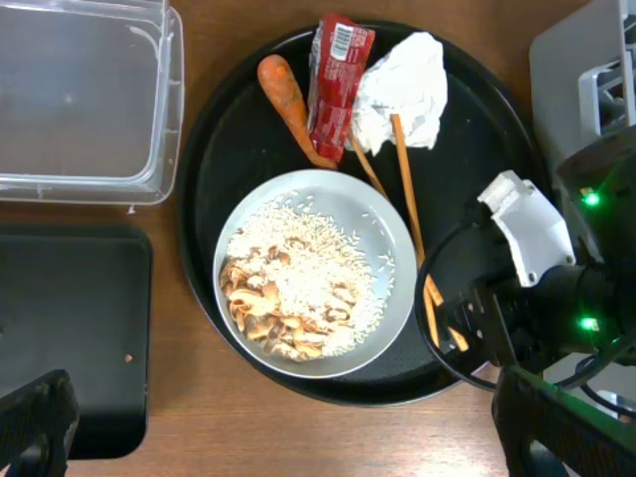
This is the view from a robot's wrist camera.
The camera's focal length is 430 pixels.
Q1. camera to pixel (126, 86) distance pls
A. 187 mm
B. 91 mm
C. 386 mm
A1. C

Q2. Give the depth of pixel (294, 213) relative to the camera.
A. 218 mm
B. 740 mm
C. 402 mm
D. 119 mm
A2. C

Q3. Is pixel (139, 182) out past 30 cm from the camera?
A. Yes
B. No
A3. A

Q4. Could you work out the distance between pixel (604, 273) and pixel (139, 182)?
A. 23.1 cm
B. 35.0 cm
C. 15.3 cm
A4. B

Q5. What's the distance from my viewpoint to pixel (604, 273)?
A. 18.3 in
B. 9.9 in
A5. B

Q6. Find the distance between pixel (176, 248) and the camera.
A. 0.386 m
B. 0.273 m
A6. A

